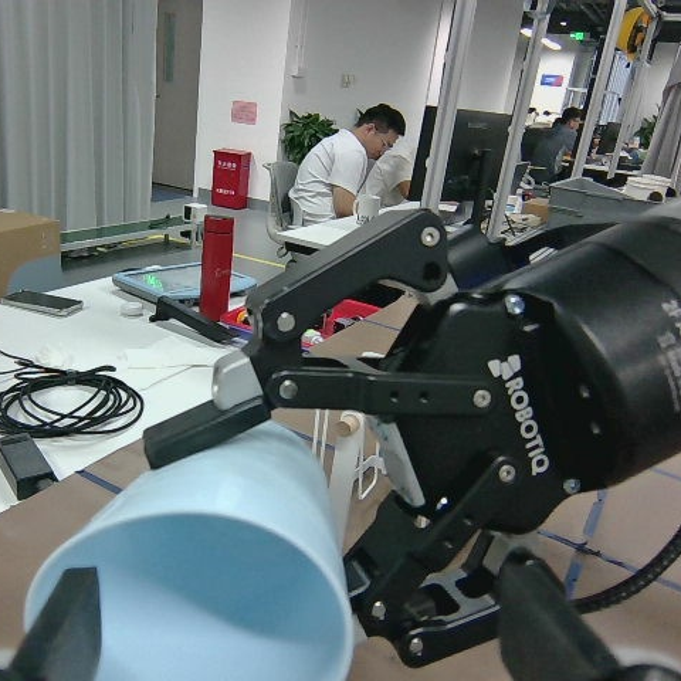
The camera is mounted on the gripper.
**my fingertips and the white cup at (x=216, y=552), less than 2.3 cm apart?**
no

